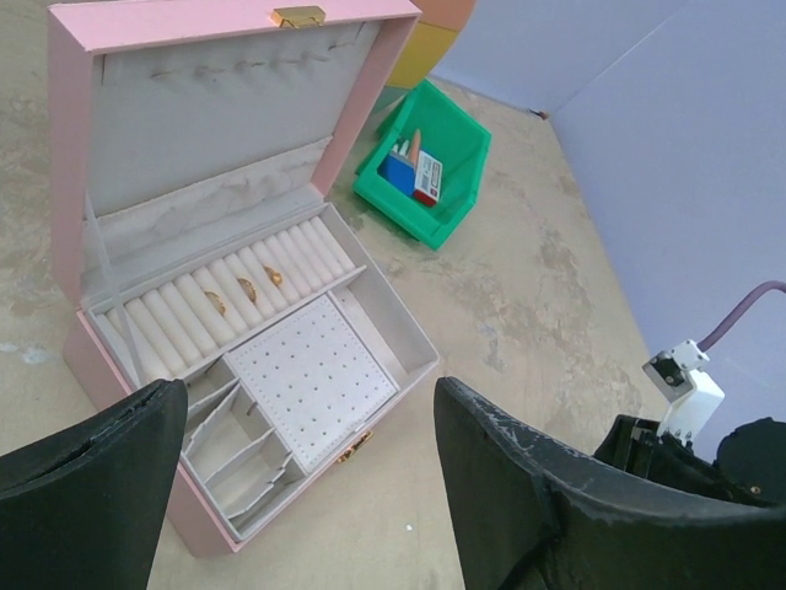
finger-to-pink jewelry box seen at (x=210, y=103) gap (centimeters) = 19.9
